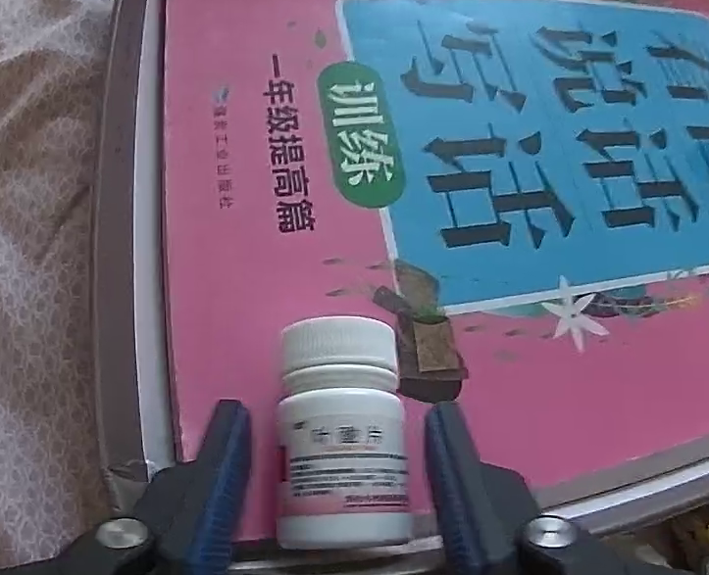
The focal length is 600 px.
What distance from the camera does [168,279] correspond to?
0.146 m

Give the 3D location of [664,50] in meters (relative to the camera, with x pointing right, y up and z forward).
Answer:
(0.121, 0.091, 0.200)

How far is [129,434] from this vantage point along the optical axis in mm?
113

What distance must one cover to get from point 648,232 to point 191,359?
13.4 cm

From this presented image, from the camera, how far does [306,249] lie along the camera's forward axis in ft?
0.505

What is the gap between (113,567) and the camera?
69mm

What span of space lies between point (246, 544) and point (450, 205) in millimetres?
101

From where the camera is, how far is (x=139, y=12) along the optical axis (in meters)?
0.157

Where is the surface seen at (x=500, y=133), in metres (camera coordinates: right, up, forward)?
(0.044, 0.046, 0.174)

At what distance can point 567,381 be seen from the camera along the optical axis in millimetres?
148

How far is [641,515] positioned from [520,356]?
53 mm

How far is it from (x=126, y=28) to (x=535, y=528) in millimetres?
154

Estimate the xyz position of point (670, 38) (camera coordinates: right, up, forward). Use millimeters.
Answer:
(127, 98, 204)

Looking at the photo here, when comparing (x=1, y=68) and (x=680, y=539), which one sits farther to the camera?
(x=1, y=68)

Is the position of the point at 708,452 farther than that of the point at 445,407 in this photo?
Yes

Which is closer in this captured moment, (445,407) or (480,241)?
(445,407)

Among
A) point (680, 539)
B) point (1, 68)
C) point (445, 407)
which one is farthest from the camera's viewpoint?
point (1, 68)

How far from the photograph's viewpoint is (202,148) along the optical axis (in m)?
0.161

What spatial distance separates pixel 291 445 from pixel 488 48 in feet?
0.470

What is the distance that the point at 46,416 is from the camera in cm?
13.3

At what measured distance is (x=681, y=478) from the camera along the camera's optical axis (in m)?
0.141

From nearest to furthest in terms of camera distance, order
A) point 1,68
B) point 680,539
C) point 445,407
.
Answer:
point 445,407 < point 680,539 < point 1,68
